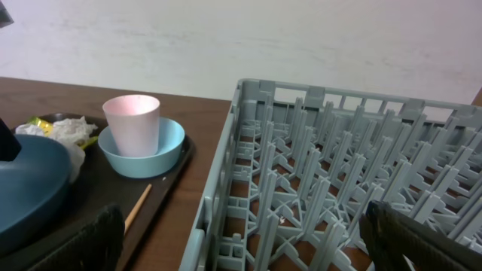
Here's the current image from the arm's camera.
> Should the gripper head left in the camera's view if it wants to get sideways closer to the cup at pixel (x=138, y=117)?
Yes
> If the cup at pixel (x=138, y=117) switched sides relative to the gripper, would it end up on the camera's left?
No
